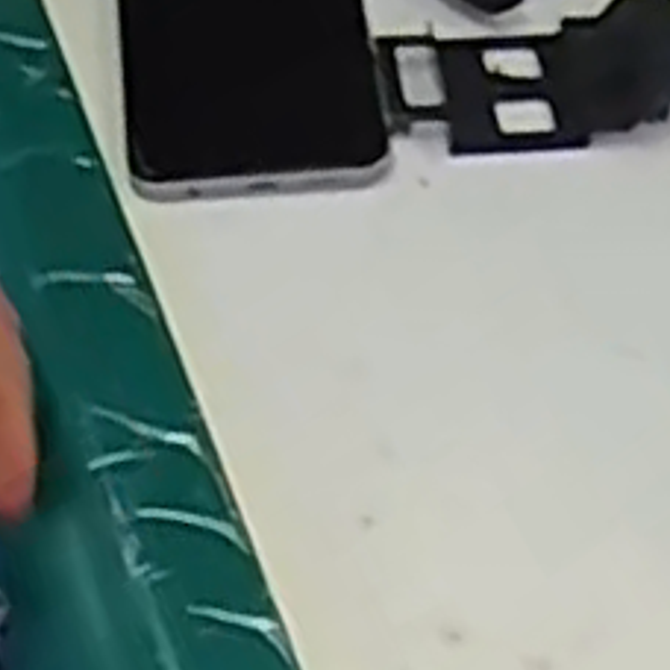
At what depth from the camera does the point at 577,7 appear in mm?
521

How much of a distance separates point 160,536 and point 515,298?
0.384 feet

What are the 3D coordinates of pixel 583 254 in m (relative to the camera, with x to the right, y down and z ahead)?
(0.069, -0.022, 0.469)

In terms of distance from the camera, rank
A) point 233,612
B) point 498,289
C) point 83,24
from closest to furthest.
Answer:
point 233,612, point 498,289, point 83,24

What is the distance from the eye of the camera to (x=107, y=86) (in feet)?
1.638

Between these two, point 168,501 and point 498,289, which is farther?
point 498,289

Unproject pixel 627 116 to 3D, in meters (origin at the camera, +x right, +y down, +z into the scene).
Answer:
(0.085, -0.064, 0.494)

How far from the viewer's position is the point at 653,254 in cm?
47.0

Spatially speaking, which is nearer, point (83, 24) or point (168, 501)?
point (168, 501)

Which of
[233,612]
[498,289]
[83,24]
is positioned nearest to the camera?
[233,612]

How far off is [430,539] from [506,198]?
112 mm

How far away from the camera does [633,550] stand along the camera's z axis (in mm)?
418

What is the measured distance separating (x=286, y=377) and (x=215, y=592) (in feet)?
0.207

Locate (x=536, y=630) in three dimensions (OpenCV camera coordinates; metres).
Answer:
(0.048, 0.070, 0.406)

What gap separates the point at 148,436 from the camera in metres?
0.430

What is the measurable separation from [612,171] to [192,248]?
123mm

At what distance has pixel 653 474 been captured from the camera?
1.405 ft

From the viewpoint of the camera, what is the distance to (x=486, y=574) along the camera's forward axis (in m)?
0.413

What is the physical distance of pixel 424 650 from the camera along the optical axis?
40.0 centimetres

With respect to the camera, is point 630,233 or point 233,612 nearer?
point 233,612

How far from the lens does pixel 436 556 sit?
1.362 ft

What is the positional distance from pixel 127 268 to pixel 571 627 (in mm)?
152
